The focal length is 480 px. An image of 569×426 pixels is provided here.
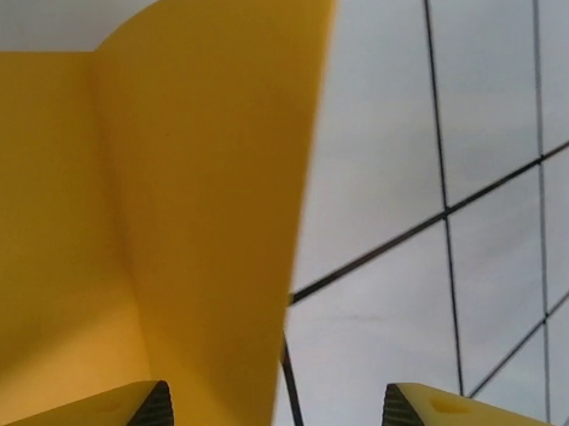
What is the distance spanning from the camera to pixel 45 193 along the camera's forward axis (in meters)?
0.102

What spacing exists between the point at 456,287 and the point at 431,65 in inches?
3.90

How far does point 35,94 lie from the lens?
99mm

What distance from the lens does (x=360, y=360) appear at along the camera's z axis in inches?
7.04

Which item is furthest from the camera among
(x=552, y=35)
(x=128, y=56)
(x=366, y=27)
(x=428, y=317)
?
(x=552, y=35)

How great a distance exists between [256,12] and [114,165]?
0.204 feet

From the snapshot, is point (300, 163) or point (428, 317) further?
point (428, 317)

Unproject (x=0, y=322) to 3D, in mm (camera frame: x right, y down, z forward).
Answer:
(-60, 23, 97)

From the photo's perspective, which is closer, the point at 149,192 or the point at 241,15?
the point at 241,15

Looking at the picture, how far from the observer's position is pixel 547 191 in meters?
0.282

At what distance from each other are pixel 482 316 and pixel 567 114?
0.462ft

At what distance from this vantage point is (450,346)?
0.222 m

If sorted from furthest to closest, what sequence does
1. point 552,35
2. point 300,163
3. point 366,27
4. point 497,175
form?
point 552,35, point 497,175, point 366,27, point 300,163

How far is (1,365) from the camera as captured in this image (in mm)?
98

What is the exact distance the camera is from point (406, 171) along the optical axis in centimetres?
18.8

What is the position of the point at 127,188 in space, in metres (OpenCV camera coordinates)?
(-0.035, -0.005, 0.106)

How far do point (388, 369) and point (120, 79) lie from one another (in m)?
0.152

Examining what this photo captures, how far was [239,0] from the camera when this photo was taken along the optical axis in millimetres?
61

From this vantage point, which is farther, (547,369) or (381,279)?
(547,369)

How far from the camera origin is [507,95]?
23.9 cm

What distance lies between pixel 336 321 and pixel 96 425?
10.9 centimetres

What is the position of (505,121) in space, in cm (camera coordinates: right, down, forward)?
(10.9, -4.5, 23.9)

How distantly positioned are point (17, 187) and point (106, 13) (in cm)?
4.4
